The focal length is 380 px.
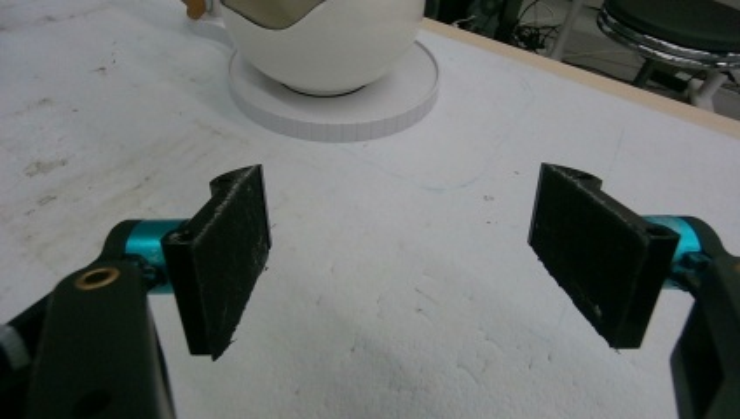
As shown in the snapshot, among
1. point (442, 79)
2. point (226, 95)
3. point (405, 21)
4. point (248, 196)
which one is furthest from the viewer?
point (442, 79)

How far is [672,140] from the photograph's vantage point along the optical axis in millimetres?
282

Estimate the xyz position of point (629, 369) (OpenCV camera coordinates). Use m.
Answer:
(0.114, 0.070, 0.165)

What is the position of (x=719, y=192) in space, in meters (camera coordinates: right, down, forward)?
(0.229, -0.010, 0.246)

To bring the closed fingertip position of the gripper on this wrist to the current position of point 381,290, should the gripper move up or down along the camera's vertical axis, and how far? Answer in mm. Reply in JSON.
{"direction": "down", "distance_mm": 33}

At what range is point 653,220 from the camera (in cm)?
8.4

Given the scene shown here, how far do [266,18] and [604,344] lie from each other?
239 millimetres

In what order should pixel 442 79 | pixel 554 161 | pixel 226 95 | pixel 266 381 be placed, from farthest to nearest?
1. pixel 442 79
2. pixel 226 95
3. pixel 554 161
4. pixel 266 381

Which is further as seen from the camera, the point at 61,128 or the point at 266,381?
the point at 61,128

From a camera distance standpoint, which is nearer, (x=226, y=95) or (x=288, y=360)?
(x=288, y=360)

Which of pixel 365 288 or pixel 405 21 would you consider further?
pixel 405 21

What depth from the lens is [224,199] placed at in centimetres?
8.6

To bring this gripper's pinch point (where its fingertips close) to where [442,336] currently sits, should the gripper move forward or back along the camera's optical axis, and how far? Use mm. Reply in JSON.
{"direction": "forward", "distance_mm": 58}

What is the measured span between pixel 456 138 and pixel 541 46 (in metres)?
1.868

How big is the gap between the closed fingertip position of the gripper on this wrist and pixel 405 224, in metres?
0.101

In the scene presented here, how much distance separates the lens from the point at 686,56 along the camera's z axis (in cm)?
76.2

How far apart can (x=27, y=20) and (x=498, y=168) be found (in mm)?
440

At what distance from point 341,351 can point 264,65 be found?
0.593ft

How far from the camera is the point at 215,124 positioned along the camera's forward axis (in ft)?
0.859

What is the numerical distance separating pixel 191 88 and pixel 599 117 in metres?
0.319

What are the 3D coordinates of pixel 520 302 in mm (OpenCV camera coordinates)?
(74, 46, 184)

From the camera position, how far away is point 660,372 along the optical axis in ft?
0.541

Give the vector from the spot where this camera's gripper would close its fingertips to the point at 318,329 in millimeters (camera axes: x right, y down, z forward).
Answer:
(-32, 47, 57)

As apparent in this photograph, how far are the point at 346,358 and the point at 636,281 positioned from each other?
117 millimetres

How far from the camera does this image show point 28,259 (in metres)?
0.183

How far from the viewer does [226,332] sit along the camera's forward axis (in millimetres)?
81

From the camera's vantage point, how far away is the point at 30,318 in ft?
0.211
